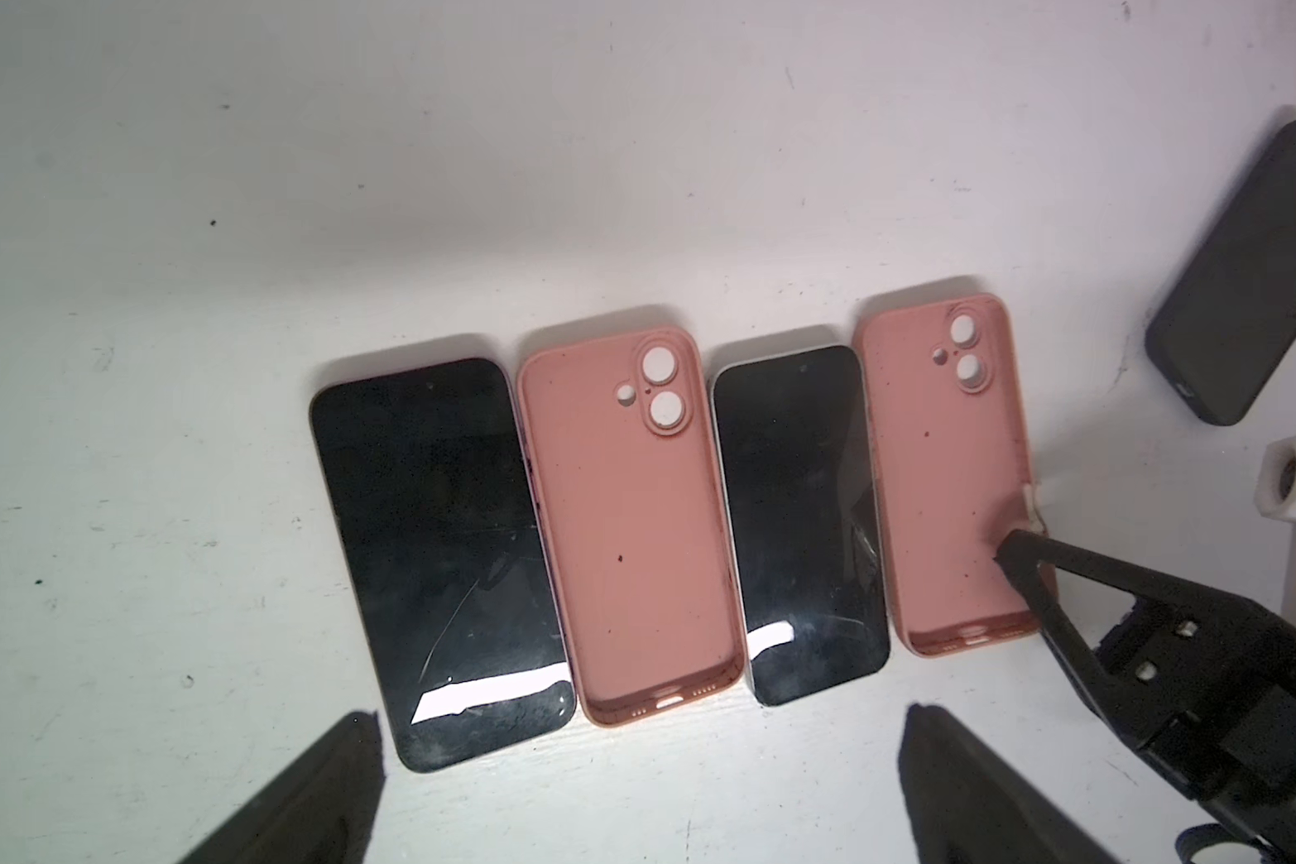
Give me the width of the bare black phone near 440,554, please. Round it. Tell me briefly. Close to 3 inches.
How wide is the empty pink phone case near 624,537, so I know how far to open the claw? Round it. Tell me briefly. Looks like 3 inches.
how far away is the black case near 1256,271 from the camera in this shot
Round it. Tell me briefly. Close to 12 inches.
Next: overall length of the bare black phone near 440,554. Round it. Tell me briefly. Looks like 6 inches.
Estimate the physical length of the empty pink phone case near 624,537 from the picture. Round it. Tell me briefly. Roughly 6 inches.
